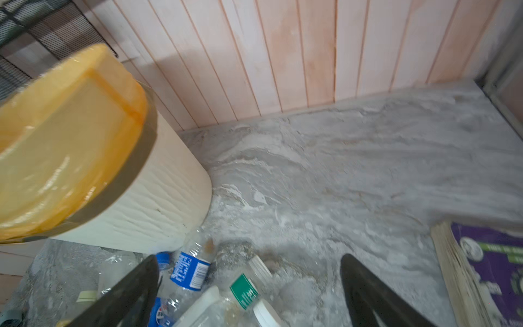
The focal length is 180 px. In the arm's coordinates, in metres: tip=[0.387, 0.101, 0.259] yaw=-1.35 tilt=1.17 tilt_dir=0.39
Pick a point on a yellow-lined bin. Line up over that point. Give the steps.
Yellow-lined bin: pixel (104, 181)
Spot straight below the gripper: (305, 297)
Offset right in the image: about -0.183 m
Offset up in the image: about 0.098 m
Image right, in the arm's axes = (cos(yaw), sin(yaw)) = (cos(-1.35), sin(-1.35)) = (0.219, -0.976)
Image up, in the arm's axes = (-sin(yaw), cos(yaw)) = (0.976, 0.219)
Move = offset right * image right + offset up * image up = -0.183 * (0.219, -0.976) + 0.098 * (0.976, 0.219) = (0.056, 0.200) m
New position = tip + move = (0.387, 0.101) + (0.056, 0.200) = (0.443, 0.301) m
Length of the move = sqrt(0.056^2 + 0.200^2) = 0.208 m
Lined up to begin with (within 0.02 m)? 0.208 >= 0.02, so no
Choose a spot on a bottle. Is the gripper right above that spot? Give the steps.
Bottle: pixel (197, 254)
Spot straight below the gripper: (305, 297)
Offset right in the image: about -0.162 m
Offset up in the image: about 0.058 m
Image right, in the arm's axes = (cos(yaw), sin(yaw)) = (cos(-1.35), sin(-1.35)) = (0.219, -0.976)
Image up, in the arm's axes = (-sin(yaw), cos(yaw)) = (0.976, 0.219)
Move = offset right * image right + offset up * image up = -0.162 * (0.219, -0.976) + 0.058 * (0.976, 0.219) = (0.021, 0.171) m
New position = tip + move = (0.387, 0.101) + (0.021, 0.171) = (0.408, 0.272) m
Length of the move = sqrt(0.021^2 + 0.171^2) = 0.172 m
Lined up (within 0.02 m)? 0.172 >= 0.02, so no
